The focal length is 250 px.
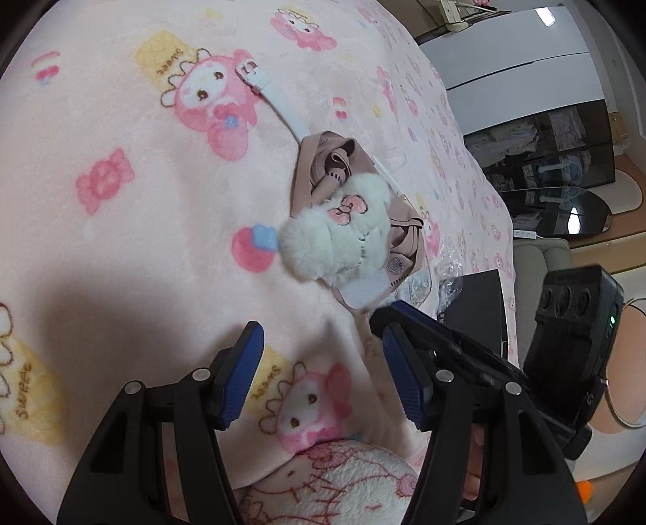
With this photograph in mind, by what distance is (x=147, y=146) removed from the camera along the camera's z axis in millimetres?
94

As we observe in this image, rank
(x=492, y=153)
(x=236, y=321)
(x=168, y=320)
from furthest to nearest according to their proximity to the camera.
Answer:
(x=492, y=153) → (x=236, y=321) → (x=168, y=320)

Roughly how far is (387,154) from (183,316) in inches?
10.97

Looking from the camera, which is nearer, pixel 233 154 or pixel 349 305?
pixel 233 154

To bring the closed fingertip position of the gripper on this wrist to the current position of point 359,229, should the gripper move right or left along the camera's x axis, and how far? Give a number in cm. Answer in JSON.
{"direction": "right", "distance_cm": 2.8}

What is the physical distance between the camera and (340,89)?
215 mm

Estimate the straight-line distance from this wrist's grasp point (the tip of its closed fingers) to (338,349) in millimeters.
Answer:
63

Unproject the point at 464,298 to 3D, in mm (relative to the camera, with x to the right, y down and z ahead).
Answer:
(241, 56, 362)

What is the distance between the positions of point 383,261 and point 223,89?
17.3cm

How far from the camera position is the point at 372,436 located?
0.192m

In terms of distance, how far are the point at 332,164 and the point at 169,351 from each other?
0.172 meters

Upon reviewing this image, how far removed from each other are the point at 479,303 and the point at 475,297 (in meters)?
0.015

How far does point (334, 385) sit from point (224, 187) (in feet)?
0.518

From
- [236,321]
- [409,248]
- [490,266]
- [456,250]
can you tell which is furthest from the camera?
[490,266]

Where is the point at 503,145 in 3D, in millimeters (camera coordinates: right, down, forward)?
(1488, -959, 1431)

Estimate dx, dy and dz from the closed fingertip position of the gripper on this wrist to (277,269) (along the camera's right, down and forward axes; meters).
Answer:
(-0.026, -0.032, 0.026)

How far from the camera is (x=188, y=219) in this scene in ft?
0.376

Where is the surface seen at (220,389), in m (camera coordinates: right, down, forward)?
(-0.033, 0.041, 0.070)

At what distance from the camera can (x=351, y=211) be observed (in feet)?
0.562

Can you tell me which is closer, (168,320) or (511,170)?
(168,320)

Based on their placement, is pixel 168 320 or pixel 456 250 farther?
pixel 456 250

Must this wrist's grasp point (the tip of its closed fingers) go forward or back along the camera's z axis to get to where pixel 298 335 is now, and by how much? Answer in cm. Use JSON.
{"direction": "forward", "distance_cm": 3.0}

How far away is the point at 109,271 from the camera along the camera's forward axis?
0.265ft

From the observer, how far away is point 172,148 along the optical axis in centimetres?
10.5

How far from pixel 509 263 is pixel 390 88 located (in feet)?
3.596

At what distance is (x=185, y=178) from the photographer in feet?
0.369

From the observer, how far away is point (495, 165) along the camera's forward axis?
1597 millimetres
